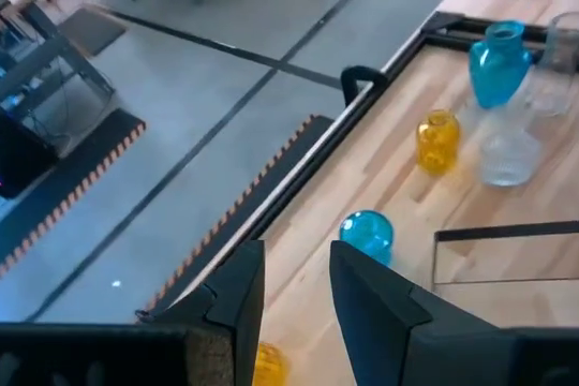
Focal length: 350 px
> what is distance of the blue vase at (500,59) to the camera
Approx. 20.2in.
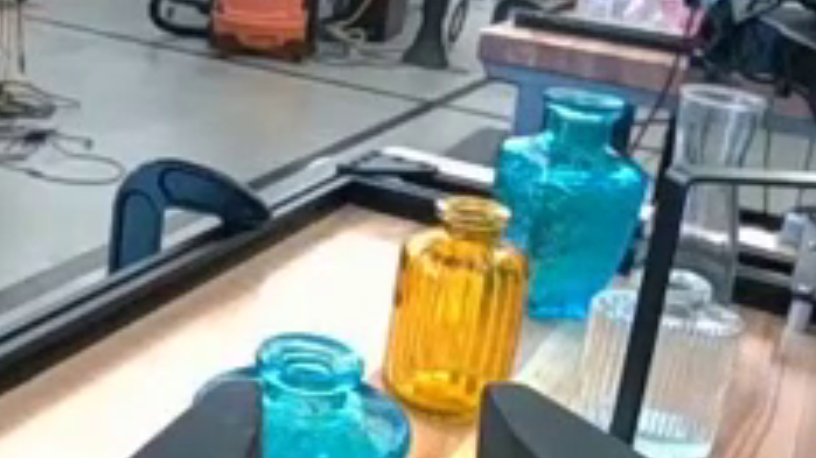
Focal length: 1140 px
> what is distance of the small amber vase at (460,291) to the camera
Approx. 20.4in.
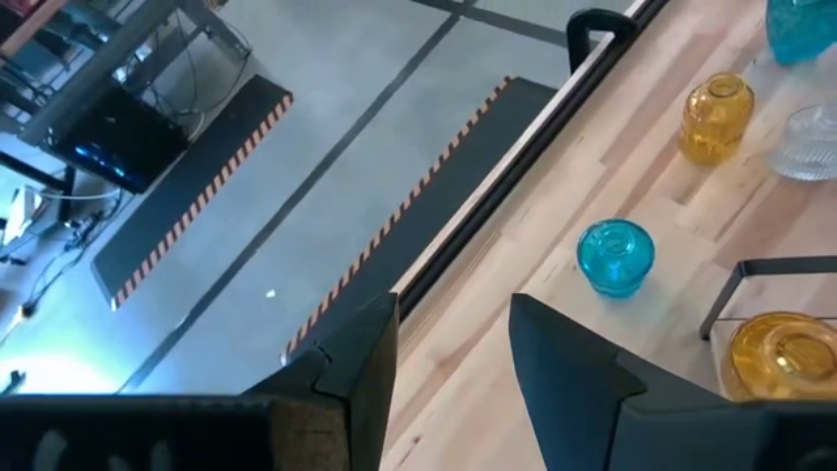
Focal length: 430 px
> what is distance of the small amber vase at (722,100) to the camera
Approx. 16.4in.
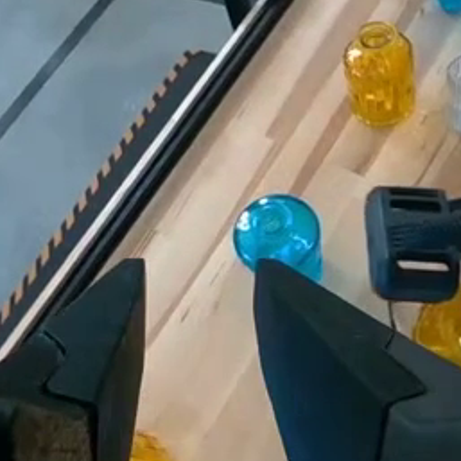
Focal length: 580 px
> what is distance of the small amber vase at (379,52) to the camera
Approx. 20.0in.
